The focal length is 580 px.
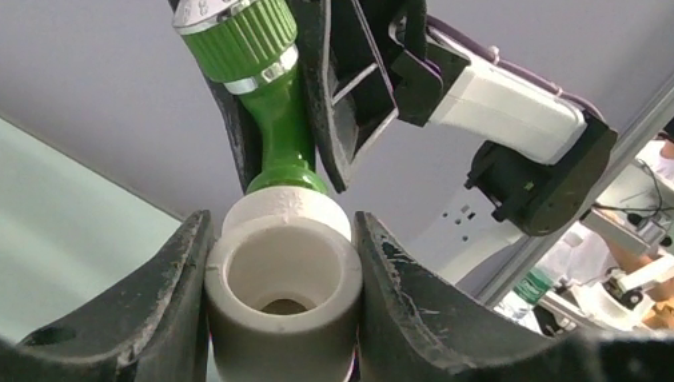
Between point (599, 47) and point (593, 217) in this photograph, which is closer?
point (599, 47)

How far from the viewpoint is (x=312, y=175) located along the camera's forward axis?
0.176 meters

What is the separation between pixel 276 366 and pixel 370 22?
26.1 centimetres

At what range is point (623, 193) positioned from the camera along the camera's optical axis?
1.030 metres

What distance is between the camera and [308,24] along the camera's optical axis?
0.213m

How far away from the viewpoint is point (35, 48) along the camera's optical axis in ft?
2.729

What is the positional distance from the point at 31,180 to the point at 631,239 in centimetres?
100.7

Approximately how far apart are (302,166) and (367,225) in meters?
0.054

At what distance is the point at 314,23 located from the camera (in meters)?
0.213

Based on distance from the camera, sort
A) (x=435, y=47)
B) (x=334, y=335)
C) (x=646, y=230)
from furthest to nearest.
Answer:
(x=646, y=230), (x=435, y=47), (x=334, y=335)

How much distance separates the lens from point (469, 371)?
5.1 centimetres

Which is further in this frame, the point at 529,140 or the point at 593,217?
the point at 593,217

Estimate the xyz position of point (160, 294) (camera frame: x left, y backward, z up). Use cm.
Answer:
(2.8, -9.0, -1.6)

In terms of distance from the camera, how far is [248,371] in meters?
0.119

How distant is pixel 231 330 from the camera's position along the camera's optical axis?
115 millimetres

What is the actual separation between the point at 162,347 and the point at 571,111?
48.3 centimetres

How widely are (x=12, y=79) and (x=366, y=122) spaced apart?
0.813 meters

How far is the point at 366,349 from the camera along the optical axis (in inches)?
4.60

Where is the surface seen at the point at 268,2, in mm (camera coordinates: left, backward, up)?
(22, -183, 62)

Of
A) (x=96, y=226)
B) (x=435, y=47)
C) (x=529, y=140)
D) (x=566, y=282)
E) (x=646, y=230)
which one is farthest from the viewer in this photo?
(x=566, y=282)

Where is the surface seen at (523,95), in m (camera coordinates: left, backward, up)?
(-0.145, -0.453, 0.075)

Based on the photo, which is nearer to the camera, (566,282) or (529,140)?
(529,140)

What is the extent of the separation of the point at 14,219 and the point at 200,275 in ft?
2.171
